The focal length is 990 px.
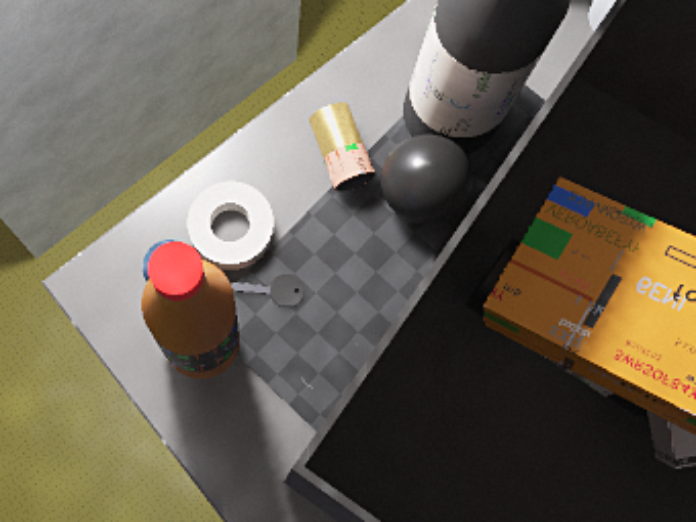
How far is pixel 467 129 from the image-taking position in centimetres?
75.6

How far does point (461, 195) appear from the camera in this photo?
2.453 ft

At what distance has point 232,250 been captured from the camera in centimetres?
75.7

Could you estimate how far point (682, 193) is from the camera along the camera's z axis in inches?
32.07

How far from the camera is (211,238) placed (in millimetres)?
759

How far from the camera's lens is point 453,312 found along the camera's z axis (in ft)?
2.547

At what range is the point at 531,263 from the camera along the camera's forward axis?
647 millimetres

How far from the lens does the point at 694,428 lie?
64.8 centimetres

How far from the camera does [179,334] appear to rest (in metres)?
0.599
